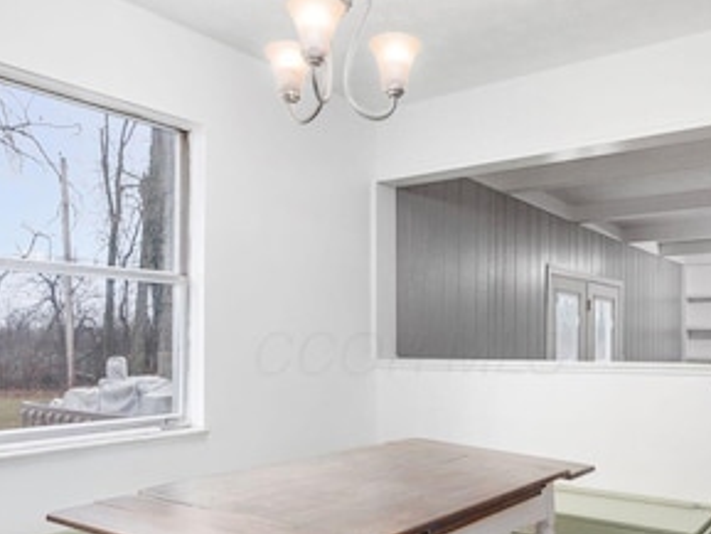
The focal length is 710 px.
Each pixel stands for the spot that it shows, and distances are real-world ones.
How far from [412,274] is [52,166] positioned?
2077 mm

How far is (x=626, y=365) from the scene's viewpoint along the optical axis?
3.18 m

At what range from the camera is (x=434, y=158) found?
380cm

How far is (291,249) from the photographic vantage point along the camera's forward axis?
3.48 m

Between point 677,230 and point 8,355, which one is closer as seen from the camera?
point 8,355

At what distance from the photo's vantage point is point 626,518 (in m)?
2.72

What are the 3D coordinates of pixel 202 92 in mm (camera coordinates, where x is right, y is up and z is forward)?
(-631, 716, 3173)

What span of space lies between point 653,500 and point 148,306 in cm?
234

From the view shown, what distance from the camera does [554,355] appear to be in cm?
548

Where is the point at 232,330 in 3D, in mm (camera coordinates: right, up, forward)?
(-534, -303, 3171)

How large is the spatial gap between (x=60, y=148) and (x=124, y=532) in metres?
1.67

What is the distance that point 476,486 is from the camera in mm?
2002

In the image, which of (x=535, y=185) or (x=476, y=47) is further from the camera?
(x=535, y=185)

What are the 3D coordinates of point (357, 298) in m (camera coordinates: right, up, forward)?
(0.03, -0.19, 3.84)

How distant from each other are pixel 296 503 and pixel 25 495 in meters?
1.17

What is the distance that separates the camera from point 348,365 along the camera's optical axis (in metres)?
3.75

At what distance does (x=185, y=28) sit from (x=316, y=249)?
3.72ft

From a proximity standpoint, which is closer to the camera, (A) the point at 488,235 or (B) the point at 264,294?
(B) the point at 264,294

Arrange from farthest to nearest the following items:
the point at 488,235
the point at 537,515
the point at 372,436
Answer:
the point at 488,235 → the point at 372,436 → the point at 537,515

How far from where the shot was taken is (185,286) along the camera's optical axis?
122 inches

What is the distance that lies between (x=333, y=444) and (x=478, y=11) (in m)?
2.14

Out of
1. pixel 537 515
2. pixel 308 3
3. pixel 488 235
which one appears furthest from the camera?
pixel 488 235

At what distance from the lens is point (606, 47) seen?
316 cm
